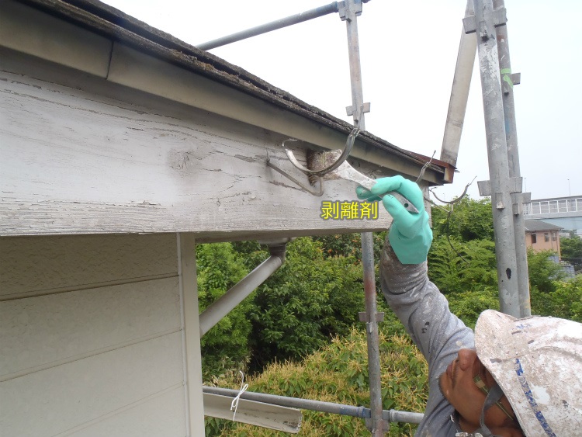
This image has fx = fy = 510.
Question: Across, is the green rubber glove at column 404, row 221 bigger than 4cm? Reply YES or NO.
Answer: YES

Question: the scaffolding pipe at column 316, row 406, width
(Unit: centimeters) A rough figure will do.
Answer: I'd put it at 4cm.

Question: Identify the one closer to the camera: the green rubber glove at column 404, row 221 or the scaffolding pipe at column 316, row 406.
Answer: It's the green rubber glove.

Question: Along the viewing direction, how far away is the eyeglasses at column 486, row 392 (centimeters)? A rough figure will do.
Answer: The eyeglasses at column 486, row 392 sits about 97cm away.

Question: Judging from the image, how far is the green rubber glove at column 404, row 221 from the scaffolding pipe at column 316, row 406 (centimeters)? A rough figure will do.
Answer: I get 134cm.

